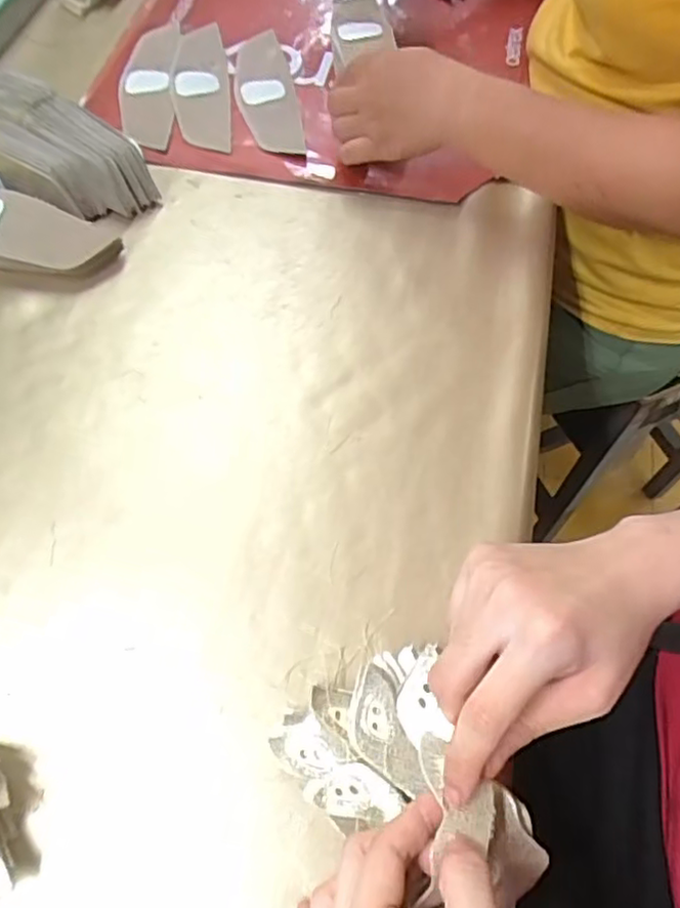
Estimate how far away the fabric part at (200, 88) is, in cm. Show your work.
Opposite edges: (200, 27), (210, 151)
True span ≈ 11.6 cm
Span in pixels = sqrt((210 - 200)^2 + (151 - 27)^2) = 124 px
Focal length ≈ 670 px
Depth = focal length * true span / span in pixels = 670 * 11.6 / 124 = 62.7 cm
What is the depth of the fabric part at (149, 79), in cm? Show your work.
Opposite edges: (157, 27), (149, 149)
True span ≈ 11.4 cm
Span in pixels = sqrt((157 - 149)^2 + (149 - 27)^2) = 122 px
Depth = focal length * true span / span in pixels = 670 * 11.4 / 122 = 62.6 cm
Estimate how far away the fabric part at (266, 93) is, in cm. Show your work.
Opposite edges: (257, 35), (292, 156)
True span ≈ 11.6 cm
Span in pixels = sqrt((292 - 257)^2 + (156 - 35)^2) = 126 px
Depth = focal length * true span / span in pixels = 670 * 11.6 / 126 = 61.7 cm
